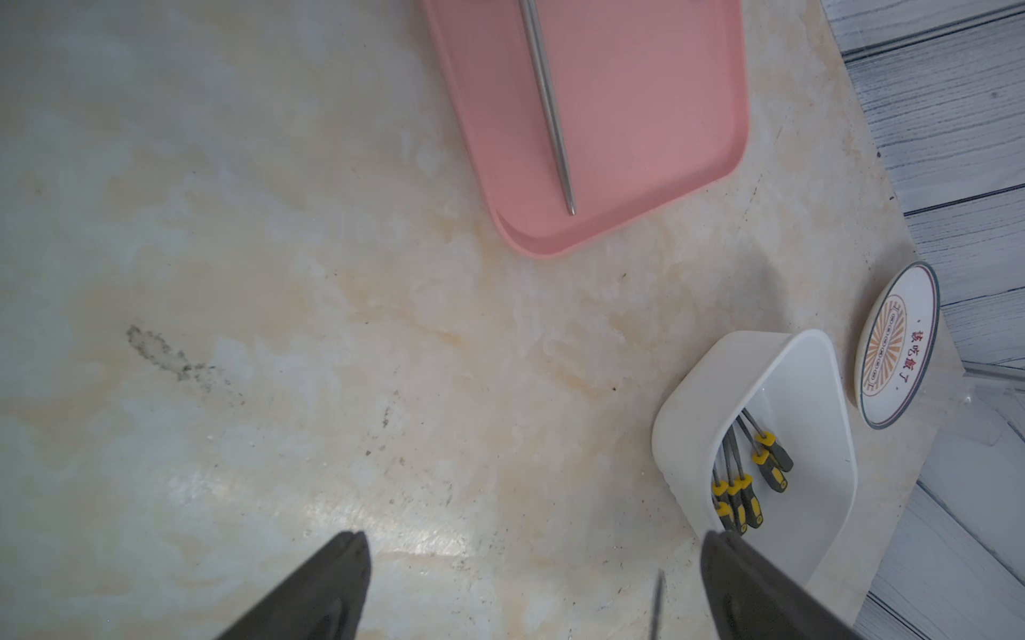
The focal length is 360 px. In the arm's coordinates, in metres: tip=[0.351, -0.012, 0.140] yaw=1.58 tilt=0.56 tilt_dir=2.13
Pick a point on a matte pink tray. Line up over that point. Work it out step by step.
Matte pink tray: at (646, 61)
Spot straight below the gripper: (416, 389)
Error right in the picture ≈ 0.155 m
Error up in the picture ≈ 0.187 m
Picture right, in the arm's axes = (cos(yaw), sin(yaw)) = (cos(1.58), sin(1.58)) = (-0.009, 1.000)
Picture up, in the arm's axes = (-sin(yaw), cos(yaw)) = (-1.000, -0.009)
Move = error right × picture right + error up × picture up = 0.155 × (-0.009, 1.000) + 0.187 × (-1.000, -0.009) = (-0.188, 0.153) m
Target = tip + move = (0.351, -0.012) + (-0.188, 0.153) = (0.163, 0.141) m
Length of the move = √((-0.188)² + 0.153²) = 0.242 m
Lined up before moving (within 0.02 m)? 0.242 ≥ 0.02, so no
